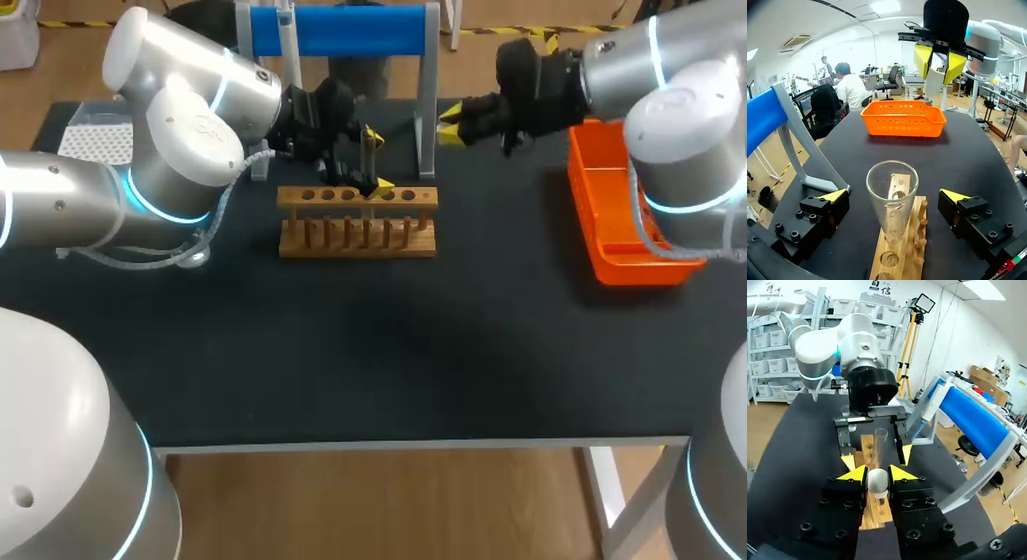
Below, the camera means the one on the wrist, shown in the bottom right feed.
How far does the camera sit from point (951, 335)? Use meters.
~2.189 m
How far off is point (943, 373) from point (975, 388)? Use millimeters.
~698 mm
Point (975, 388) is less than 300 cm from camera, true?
Yep
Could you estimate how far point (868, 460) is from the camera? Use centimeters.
~30.6 cm
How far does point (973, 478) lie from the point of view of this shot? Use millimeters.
~205 mm
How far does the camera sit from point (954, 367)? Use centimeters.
~263.8 cm
